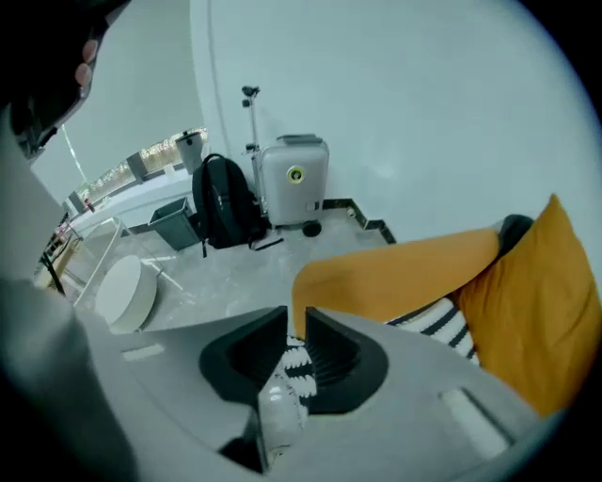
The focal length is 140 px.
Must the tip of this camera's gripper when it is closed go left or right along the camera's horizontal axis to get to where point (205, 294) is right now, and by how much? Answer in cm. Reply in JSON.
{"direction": "left", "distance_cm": 47.4}

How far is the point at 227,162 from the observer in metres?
0.59

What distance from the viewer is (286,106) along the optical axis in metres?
0.57

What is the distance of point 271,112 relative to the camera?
58.6 centimetres

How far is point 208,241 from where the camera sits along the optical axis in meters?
0.77

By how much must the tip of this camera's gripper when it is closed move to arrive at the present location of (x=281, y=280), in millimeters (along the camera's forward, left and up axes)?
(583, 87, -152)

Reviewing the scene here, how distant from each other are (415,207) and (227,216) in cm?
97.4

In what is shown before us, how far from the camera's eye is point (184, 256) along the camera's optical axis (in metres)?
0.75

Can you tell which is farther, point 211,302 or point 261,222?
point 261,222

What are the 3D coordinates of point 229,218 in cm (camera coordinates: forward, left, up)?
(69.4, 37.5, 10.5)

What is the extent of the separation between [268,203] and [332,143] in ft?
1.71

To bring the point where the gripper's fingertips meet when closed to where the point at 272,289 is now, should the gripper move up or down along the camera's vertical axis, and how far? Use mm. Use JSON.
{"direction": "down", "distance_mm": 190}

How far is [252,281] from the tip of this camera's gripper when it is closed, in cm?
63.7

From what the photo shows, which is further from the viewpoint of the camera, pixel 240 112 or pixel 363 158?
pixel 363 158

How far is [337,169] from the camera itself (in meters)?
0.85

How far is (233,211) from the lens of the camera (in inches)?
26.96

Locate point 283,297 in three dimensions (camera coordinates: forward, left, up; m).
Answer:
(0.632, 0.079, -0.271)

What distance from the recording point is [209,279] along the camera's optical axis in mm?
669

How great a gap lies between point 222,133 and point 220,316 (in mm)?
932

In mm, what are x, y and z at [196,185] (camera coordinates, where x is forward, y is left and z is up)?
(583, 514, 262)

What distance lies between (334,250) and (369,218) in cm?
32.6

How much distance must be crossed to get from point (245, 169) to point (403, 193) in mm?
877

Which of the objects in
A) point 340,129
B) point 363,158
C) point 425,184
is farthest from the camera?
point 363,158

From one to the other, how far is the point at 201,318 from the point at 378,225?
1146mm

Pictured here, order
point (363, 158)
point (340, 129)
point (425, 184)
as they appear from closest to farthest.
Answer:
point (425, 184) → point (340, 129) → point (363, 158)

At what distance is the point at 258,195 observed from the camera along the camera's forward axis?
0.75 meters

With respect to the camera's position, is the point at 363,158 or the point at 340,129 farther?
the point at 363,158
